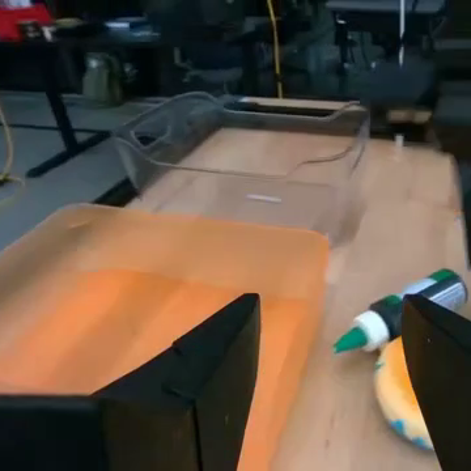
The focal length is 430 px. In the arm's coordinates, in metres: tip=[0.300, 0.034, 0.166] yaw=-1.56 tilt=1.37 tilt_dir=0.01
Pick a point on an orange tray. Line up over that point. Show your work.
Orange tray: at (92, 308)
Spot straight below the gripper: below the picture
Offset right in the picture: about -0.191 m
Offset up in the picture: about 0.206 m
Picture right, in the arm's axes = (cos(yaw), sin(yaw)) = (cos(-1.56), sin(-1.56)) = (0.011, -1.000)
Picture up, in the arm's axes = (-sin(yaw), cos(yaw)) = (1.000, 0.011)
Move = offset right * picture right + offset up * picture up = -0.191 * (0.011, -1.000) + 0.206 * (1.000, 0.011) = (0.204, 0.193) m
Target = tip + move = (0.300, 0.034) + (0.204, 0.193) = (0.504, 0.227) m
Length of the move = sqrt(0.204^2 + 0.193^2) = 0.281 m
Lined up before moving (within 0.02 m)? 0.281 >= 0.02, so no
